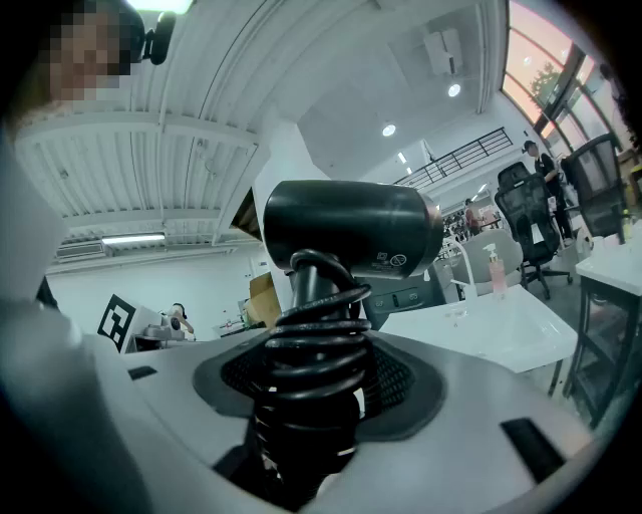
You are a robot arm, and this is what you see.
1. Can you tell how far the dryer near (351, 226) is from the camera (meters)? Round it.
0.10 m
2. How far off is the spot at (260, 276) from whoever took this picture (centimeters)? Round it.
169 cm
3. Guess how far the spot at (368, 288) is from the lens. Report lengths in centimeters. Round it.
10 cm
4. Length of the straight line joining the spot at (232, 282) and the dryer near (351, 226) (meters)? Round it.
4.50 m
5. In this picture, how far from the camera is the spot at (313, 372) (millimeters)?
66 mm
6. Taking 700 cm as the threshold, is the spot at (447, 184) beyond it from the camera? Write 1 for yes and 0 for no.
0
